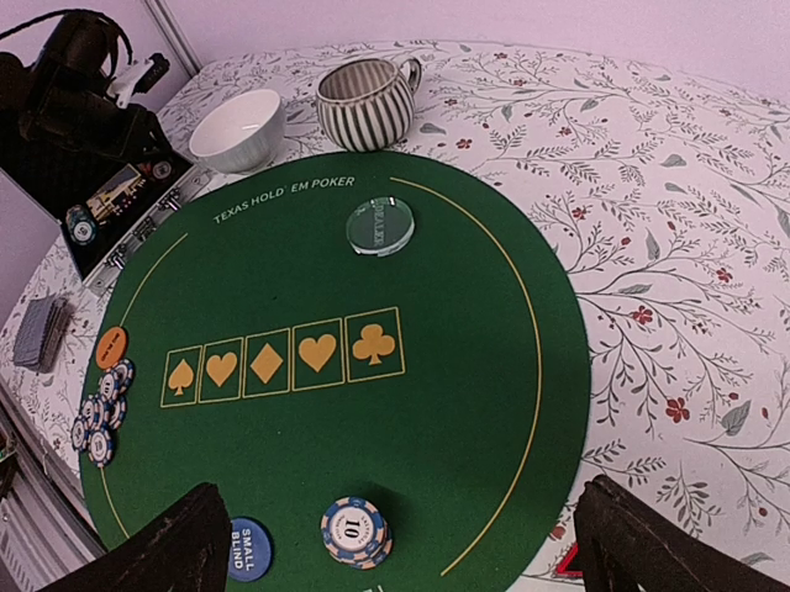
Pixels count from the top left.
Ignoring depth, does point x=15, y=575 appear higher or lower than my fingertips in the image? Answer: lower
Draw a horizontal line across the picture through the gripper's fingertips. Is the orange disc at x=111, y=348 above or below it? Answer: above
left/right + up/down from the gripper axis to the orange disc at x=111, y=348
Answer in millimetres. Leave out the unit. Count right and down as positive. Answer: (-302, 124)
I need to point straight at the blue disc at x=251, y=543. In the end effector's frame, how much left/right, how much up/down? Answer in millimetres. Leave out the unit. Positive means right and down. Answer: (-104, 178)
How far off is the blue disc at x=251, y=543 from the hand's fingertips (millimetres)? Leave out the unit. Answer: 224
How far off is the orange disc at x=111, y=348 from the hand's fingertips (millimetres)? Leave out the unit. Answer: 412
